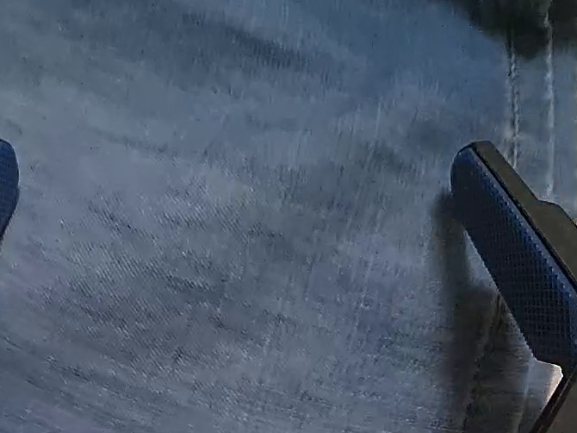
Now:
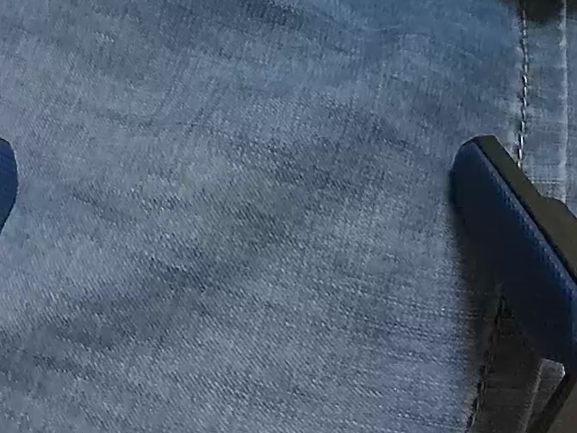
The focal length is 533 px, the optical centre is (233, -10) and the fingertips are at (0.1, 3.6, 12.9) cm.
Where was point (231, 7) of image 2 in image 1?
[238, 49]
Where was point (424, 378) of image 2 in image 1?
[423, 384]
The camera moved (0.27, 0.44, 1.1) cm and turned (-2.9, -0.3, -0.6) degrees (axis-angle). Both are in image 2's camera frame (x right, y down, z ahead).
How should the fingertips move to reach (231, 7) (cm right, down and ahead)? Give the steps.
In image 1: (238, 49)
Lens distortion: small
Without the rotation = (238, 49) rotated by (2.9, 0.3, 0.6) degrees = (240, 22)
Disparity in y = 22 − 7 = 15 px
Pixels from centre = 22 − (-10) = 32 px
Depth = (focal length × move down − pixels from centre × move ahead) / disparity = (533 × 0.44 − 32 × 1.1) / 15 = (234.52 − 35.2) / 15 = 199.32 / 15 = 13.3 cm
Right of the camera = (x − centre x) × depth / focal length = (231 − 233) × 13.3 / 533 = 0.0 cm
Down from the camera = (y − centre y) × depth / focal length = (7 − (-10)) × 13.3 / 533 = 0.4 cm
Offset = (right, down, depth) − fingertips = (0.0, 0.4, 13.3) − (0.1, 3.6, 12.9) = (-0.1, -3.2, 0.4) cm
Would the fingertips close on that exact spot? no
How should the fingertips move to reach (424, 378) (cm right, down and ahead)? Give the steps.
In image 1: (423, 384)
Lens distortion: too large to triangulate
Depth ≈ 7.9 cm
Right of the camera ≈ 3.7 cm
Down from the camera ≈ 7.6 cm
Offset = (right, down, depth) − fingertips = (3.7, 7.6, 7.9) − (0.1, 3.6, 12.9) = (3.6, 4.0, -5.0) cm
Would the fingertips close on that exact spot? no
